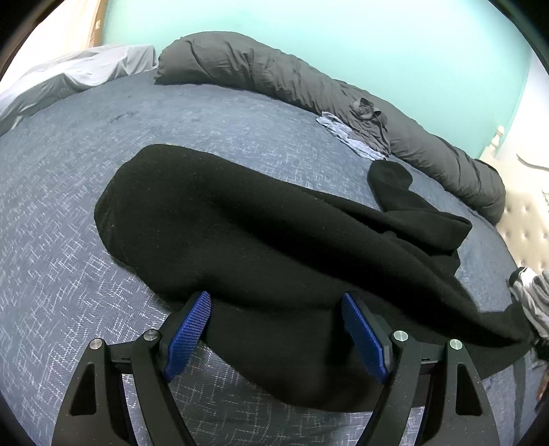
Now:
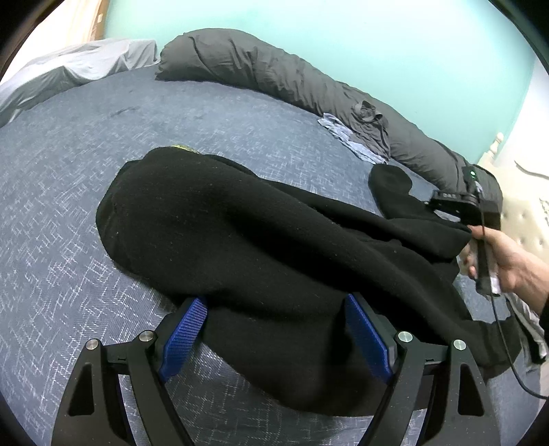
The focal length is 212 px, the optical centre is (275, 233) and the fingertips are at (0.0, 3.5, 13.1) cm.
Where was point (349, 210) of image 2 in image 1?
[345, 203]
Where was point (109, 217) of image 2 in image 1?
[106, 213]
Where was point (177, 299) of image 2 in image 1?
[170, 291]
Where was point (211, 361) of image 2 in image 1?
[202, 353]
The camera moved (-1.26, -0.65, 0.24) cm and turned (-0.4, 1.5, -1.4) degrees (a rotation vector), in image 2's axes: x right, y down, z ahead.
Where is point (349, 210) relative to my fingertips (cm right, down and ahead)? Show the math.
Same point in image 1: (345, 203)
Lens distortion: too large to triangulate
Depth ≈ 19.0 cm
Right of the camera ≈ 7.0 cm
Down from the camera ≈ -2.2 cm
Offset = (right, down, depth) - fingertips = (7.0, -2.2, 19.0) - (0.0, 3.5, 13.1) = (7.0, -5.7, 5.9) cm
Between the fingers? no
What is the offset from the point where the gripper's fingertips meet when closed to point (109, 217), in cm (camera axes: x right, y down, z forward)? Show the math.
Same point in image 1: (106, 213)
Lens distortion: too large to triangulate
Depth ≈ 12.2 cm
Right of the camera ≈ -12.4 cm
Down from the camera ≈ -1.2 cm
Offset = (right, down, depth) - fingertips = (-12.4, -1.2, 12.2) - (0.0, 3.5, 13.1) = (-12.4, -4.7, -0.9) cm
Between the fingers? no
